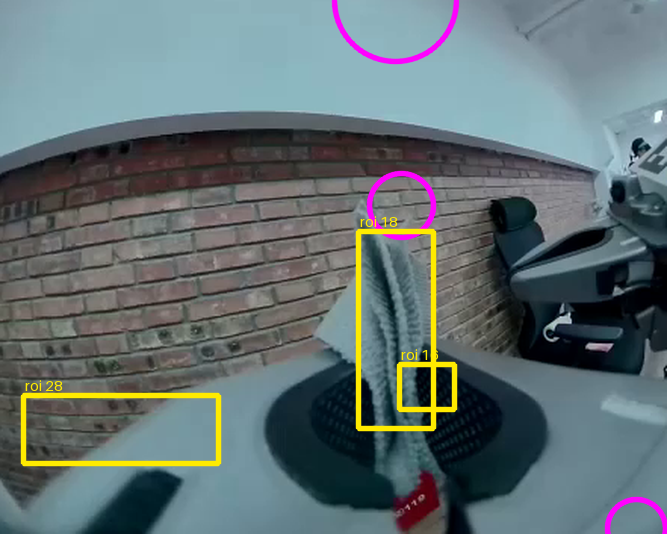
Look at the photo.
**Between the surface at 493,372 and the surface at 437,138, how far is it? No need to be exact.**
96 centimetres

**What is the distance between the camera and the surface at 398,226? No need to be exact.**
79 centimetres

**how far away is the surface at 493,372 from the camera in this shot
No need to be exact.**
6 centimetres

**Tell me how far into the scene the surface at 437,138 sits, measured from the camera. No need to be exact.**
76 centimetres

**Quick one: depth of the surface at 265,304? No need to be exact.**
67 centimetres

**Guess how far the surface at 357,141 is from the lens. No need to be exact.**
73 centimetres

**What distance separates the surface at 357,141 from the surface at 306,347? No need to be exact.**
70 centimetres

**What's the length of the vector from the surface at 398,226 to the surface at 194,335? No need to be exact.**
72 centimetres

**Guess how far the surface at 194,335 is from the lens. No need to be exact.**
62 centimetres

